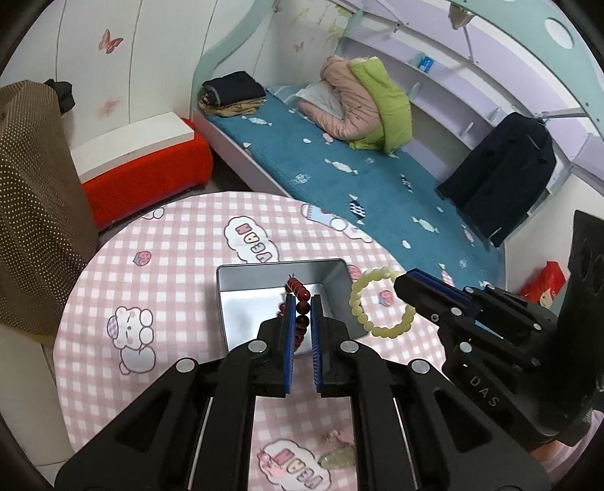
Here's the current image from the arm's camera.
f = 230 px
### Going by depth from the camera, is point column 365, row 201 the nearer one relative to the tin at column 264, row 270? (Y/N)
N

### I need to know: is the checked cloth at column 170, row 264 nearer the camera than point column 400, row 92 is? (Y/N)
Y

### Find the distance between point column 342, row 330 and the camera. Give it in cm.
Somewhere near 9.0 cm.

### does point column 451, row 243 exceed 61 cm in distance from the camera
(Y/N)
Y

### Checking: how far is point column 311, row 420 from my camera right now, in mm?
Looks like 203 mm.

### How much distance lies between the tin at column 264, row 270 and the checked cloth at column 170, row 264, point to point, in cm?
roughly 12.7 cm

